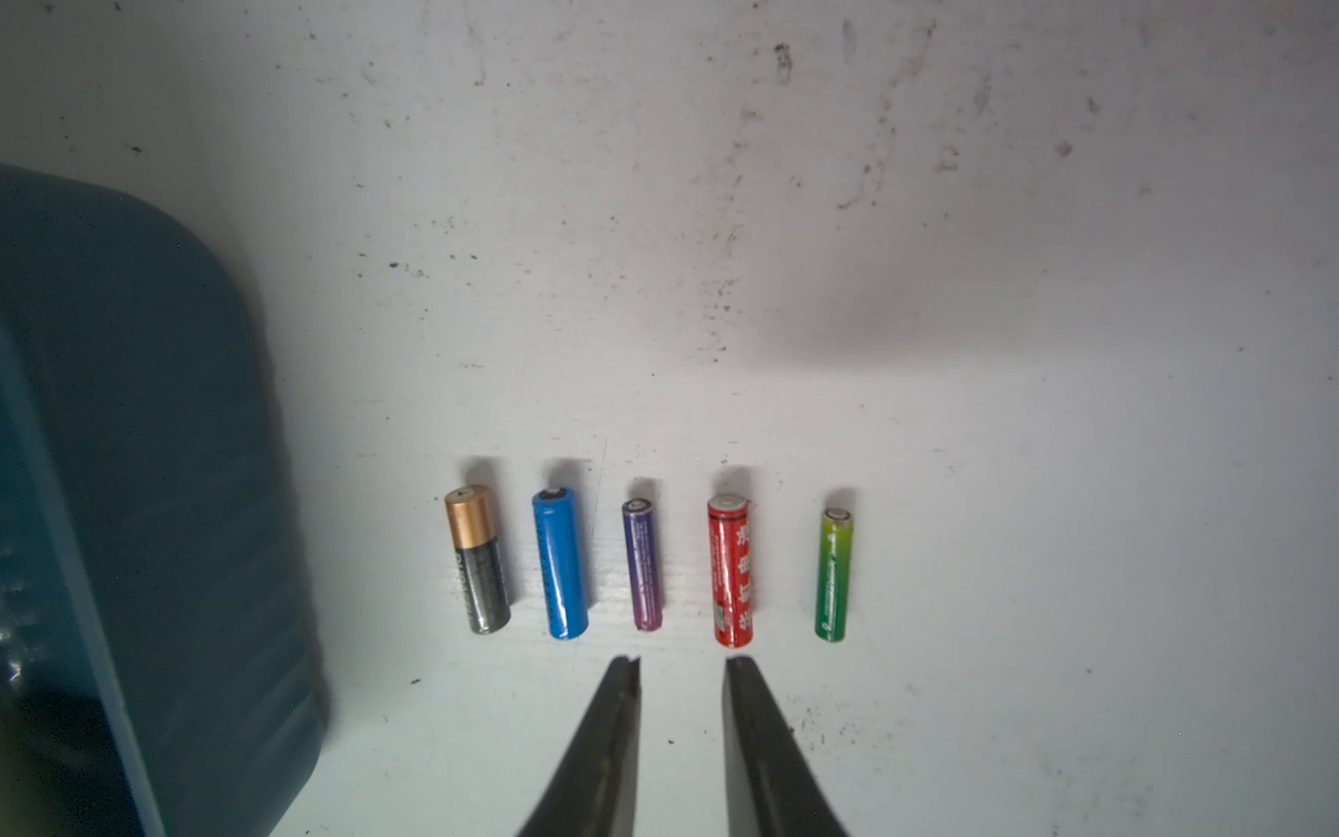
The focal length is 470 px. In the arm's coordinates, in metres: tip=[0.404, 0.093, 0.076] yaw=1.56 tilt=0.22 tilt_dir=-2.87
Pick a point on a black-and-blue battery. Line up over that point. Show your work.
Black-and-blue battery: pixel (555, 501)
Going straight down, the gripper lands at: (684, 523)
Gap right in the image ~ -0.041 m
Gap up in the image ~ 0.011 m
Image right, in the arm's axes = (cos(yaw), sin(yaw)) = (cos(1.56), sin(1.56)) = (0.011, 1.000)
Image up, in the arm's axes = (-sin(yaw), cos(yaw)) = (-1.000, 0.011)
Move = gap right * image right + gap up * image up = -0.041 * (0.011, 1.000) + 0.011 * (-1.000, 0.011) = (-0.011, -0.041) m
Goal = tip + move = (0.404, 0.093) + (-0.011, -0.041) = (0.393, 0.052) m
Length of the move = sqrt((-0.011)**2 + (-0.041)**2) = 0.042 m
Lined up before the move (within 0.02 m)? 0.042 >= 0.02, so no
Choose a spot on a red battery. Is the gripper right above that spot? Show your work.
Red battery: pixel (727, 510)
Going straight down, the gripper lands at: (684, 523)
Gap right in the image ~ 0.014 m
Gap up in the image ~ 0.010 m
Image right, in the arm's axes = (cos(yaw), sin(yaw)) = (cos(1.56), sin(1.56)) = (0.011, 1.000)
Image up, in the arm's axes = (-sin(yaw), cos(yaw)) = (-1.000, 0.011)
Move = gap right * image right + gap up * image up = 0.014 * (0.011, 1.000) + 0.010 * (-1.000, 0.011) = (-0.010, 0.014) m
Goal = tip + move = (0.404, 0.093) + (-0.010, 0.014) = (0.394, 0.107) m
Length of the move = sqrt((-0.010)**2 + 0.014**2) = 0.017 m
Lined up (within 0.02 m)? 0.017 < 0.02, so yes
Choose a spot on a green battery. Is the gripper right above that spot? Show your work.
Green battery: pixel (834, 547)
Going straight down, the gripper lands at: (684, 523)
Gap right in the image ~ 0.049 m
Gap up in the image ~ -0.002 m
Image right, in the arm's axes = (cos(yaw), sin(yaw)) = (cos(1.56), sin(1.56)) = (0.011, 1.000)
Image up, in the arm's axes = (-sin(yaw), cos(yaw)) = (-1.000, 0.011)
Move = gap right * image right + gap up * image up = 0.049 * (0.011, 1.000) + (-0.002) * (-1.000, 0.011) = (0.003, 0.049) m
Goal = tip + move = (0.404, 0.093) + (0.003, 0.049) = (0.407, 0.142) m
Length of the move = sqrt(0.003**2 + 0.049**2) = 0.049 m
Lined up (within 0.02 m)? 0.049 >= 0.02, so no
